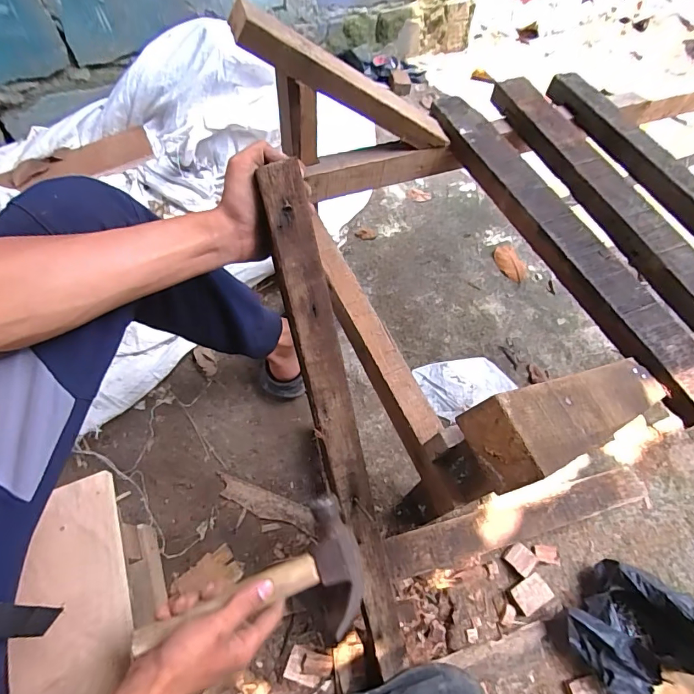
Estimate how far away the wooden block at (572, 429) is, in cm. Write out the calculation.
Opposite edges: (477, 461), (644, 368)
Real size ≈ 16.8 cm
Size in the image = √((644 − 477)² + (461 − 368)²) = 191 px
Focal length ≈ 430 px
Depth = focal length × real size / size in the image = 430 × 16.8 / 191 = 37.8 cm
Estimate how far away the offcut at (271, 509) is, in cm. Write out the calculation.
Opposite edges: (223, 487), (313, 524)
Real size ≈ 16.7 cm
Size in the image = √((313 − 223)² + (524 − 487)²) = 97 px
Depth = focal length × real size / size in the image = 430 × 16.7 / 97 = 74.0 cm
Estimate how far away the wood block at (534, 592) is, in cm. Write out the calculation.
Opposite edges: (516, 606), (547, 584)
Real size ≈ 6.0 cm
Size in the image = √((547 − 516)² + (606 − 584)²) = 38 px
Depth = focal length × real size / size in the image = 430 × 6.0 / 38 = 67.9 cm
